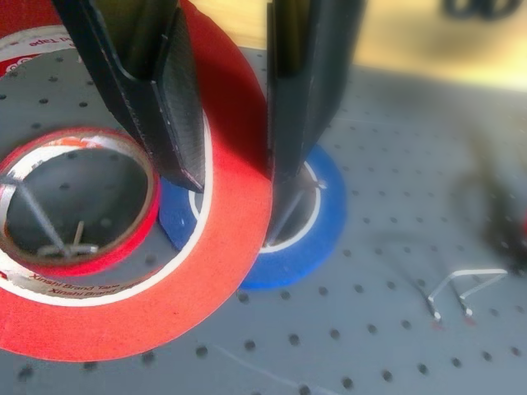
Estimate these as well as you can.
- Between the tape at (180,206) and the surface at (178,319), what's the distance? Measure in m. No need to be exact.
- approx 0.10 metres
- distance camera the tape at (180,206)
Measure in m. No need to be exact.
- Looks like 0.19 metres.
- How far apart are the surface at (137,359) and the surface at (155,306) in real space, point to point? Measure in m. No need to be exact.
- About 0.08 metres, straight-line.
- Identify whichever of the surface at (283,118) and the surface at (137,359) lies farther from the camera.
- The more distant is the surface at (137,359).
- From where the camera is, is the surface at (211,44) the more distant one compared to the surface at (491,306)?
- no
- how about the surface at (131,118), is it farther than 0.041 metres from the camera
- yes
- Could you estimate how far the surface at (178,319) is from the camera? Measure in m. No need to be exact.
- Estimated at 0.09 metres.
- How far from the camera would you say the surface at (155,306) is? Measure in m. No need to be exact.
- Estimated at 0.09 metres.
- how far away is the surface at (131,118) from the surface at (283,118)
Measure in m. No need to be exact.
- Approximately 0.03 metres.
